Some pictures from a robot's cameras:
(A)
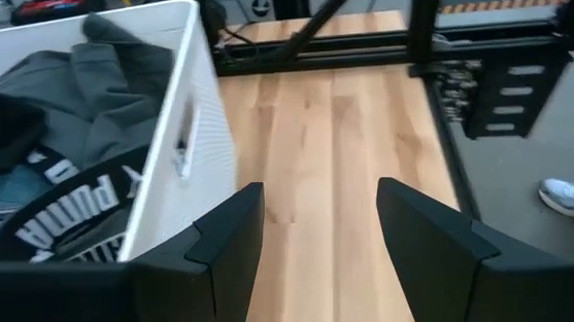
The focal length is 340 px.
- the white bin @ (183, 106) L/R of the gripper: Left
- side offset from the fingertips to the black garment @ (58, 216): Left: 8.5in
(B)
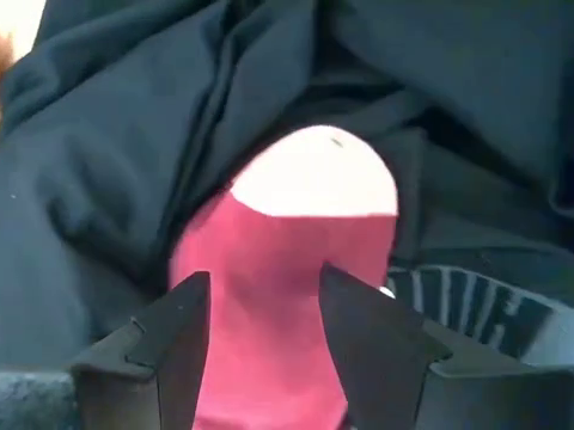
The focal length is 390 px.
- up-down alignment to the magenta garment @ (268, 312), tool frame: Down: 0.5in
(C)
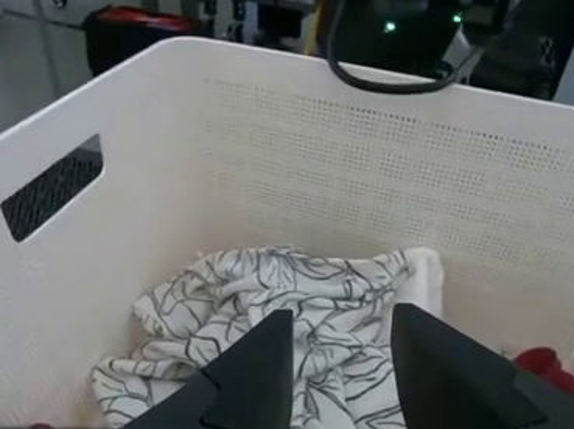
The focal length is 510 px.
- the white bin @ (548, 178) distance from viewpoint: 13.6in
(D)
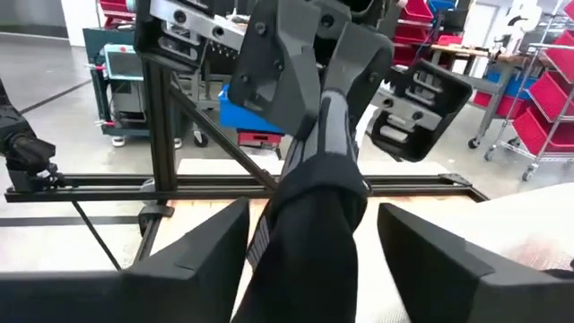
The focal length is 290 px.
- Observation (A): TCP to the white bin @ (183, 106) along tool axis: 7.0in
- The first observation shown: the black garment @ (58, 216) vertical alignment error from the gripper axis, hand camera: Down: 4.2in
